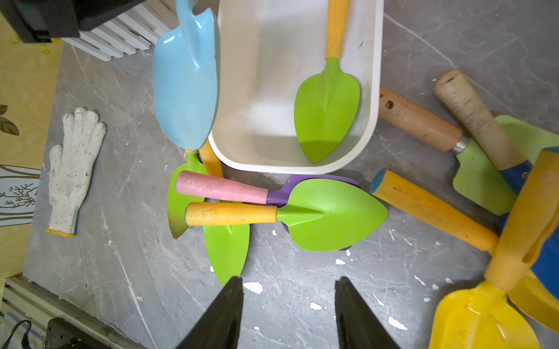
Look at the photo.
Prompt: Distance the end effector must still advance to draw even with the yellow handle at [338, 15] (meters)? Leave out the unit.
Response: 0.189

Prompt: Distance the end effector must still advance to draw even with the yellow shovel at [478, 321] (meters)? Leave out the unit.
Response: 0.035

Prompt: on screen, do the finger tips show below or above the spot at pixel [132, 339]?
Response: above

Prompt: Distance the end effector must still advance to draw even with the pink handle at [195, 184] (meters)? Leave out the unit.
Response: 0.128

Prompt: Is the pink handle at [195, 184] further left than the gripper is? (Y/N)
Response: Y

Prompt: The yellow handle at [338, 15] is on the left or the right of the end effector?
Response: right

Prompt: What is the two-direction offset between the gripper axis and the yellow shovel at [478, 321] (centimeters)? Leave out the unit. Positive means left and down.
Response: [-16.4, 9.0]

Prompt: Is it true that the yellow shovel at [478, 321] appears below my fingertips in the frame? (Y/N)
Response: Y

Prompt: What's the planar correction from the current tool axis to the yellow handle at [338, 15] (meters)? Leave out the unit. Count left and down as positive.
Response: [-0.056, -0.136]

